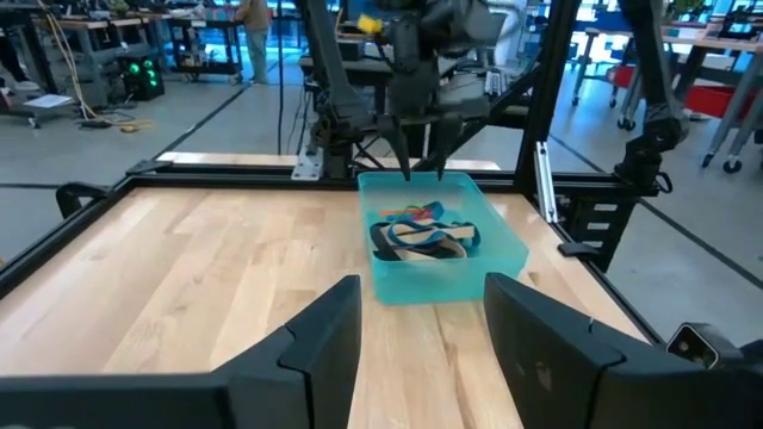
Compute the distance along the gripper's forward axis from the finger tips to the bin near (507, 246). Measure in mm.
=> 351 mm
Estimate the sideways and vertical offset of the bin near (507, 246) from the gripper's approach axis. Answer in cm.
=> right by 14.3 cm and down by 14.3 cm
